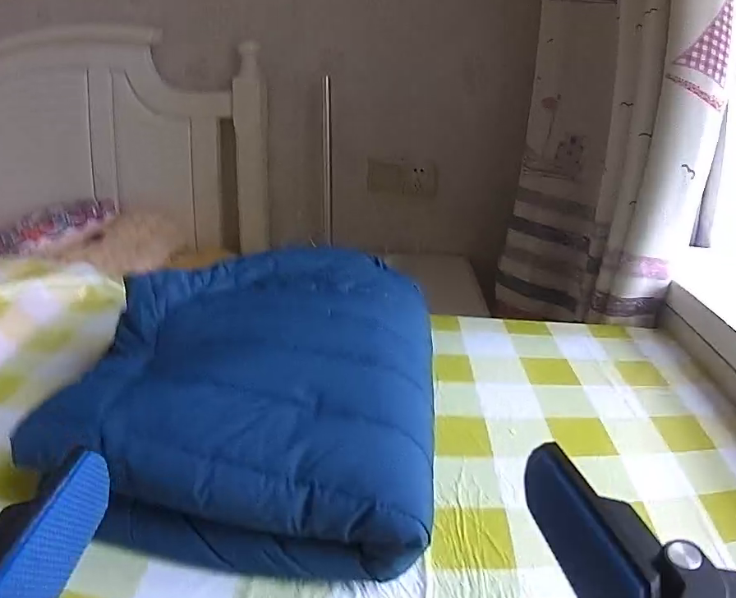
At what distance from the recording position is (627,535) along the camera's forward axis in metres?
0.074

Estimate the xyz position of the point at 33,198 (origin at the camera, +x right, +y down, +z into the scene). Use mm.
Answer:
(-1016, -318, 1294)

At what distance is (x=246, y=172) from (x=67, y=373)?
880 mm

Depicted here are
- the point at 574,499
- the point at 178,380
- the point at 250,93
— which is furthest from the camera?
the point at 250,93

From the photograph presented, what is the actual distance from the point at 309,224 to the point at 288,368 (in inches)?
41.60

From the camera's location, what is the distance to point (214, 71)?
3.888 feet

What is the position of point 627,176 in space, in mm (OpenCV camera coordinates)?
(335, -157, 581)

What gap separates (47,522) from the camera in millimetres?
72

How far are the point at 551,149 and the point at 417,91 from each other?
0.408 meters

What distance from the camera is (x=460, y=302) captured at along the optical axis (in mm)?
1042

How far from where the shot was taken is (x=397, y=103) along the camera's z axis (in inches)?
47.20

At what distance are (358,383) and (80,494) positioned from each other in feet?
0.698

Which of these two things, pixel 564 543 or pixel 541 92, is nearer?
pixel 564 543

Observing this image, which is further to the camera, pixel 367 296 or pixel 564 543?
pixel 367 296

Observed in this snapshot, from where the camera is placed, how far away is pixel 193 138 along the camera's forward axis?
48.15 inches

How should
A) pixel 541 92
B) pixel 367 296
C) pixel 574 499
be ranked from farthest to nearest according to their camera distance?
pixel 541 92, pixel 367 296, pixel 574 499

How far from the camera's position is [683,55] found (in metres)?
0.461

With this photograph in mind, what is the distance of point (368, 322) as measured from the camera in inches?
14.20

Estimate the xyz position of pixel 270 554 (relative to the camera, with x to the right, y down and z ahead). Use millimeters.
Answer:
(-51, 141, 253)

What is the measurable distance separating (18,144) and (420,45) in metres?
1.205

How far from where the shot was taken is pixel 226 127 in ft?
3.994

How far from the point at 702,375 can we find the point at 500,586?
0.390 m

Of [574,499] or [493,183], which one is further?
[493,183]
